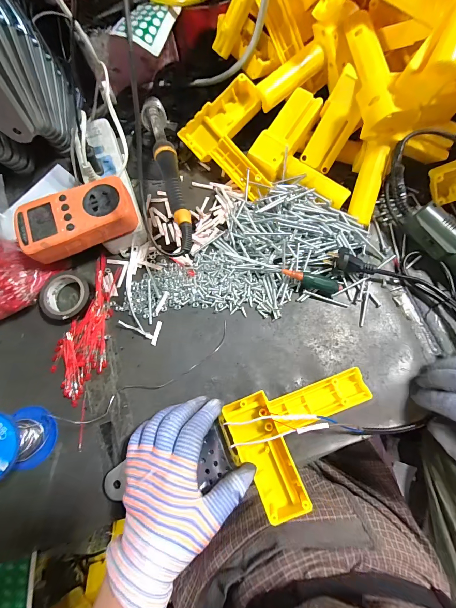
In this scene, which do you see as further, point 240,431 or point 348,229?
point 348,229

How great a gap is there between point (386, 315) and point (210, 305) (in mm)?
216

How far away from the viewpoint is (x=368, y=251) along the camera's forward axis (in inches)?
13.95

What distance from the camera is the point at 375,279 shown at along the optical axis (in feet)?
1.114

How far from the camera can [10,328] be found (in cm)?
33.8

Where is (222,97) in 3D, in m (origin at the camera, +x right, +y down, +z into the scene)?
(-0.007, -0.282, 0.371)

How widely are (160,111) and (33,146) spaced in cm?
21.2

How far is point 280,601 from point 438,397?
25.2 centimetres

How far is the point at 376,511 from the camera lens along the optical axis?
13.90 inches

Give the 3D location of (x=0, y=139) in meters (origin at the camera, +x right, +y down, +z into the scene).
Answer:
(-0.299, -0.216, 0.356)

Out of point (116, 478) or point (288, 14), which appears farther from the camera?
point (288, 14)

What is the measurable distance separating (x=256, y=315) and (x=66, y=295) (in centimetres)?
24.9

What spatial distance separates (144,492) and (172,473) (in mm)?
28

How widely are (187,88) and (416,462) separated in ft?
4.080

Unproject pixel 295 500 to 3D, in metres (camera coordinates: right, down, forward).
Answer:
(0.068, 0.196, 0.271)

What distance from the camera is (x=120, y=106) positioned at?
43.1cm

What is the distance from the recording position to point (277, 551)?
11.41 inches

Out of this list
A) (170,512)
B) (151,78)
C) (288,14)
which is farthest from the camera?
(151,78)

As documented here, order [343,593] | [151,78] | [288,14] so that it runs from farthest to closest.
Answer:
[151,78]
[288,14]
[343,593]

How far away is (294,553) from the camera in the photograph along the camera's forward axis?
284mm

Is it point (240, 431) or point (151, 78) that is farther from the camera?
point (151, 78)

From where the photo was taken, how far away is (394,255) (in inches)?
13.69

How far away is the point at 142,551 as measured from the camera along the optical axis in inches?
8.44
